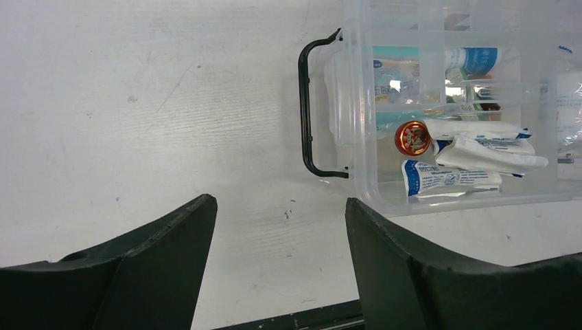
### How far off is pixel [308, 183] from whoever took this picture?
In camera coordinates, pixel [308, 183] has a depth of 318 mm.

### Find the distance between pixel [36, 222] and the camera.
The camera sees pixel [36, 222] at a depth of 276 mm.

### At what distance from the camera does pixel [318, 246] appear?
Seen from the camera, pixel [318, 246] lies at a depth of 323 mm.

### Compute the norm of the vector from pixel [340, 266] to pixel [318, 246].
distance from pixel [340, 266] to pixel [318, 246] is roughly 34 mm

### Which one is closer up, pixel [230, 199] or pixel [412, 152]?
Of pixel [230, 199] and pixel [412, 152], the shallower in depth is pixel [412, 152].

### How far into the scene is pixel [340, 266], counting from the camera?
From the viewpoint of this photo, pixel [340, 266] is 328 mm away.

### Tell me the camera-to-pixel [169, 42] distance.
Pixel [169, 42] has a depth from the camera of 289 mm.

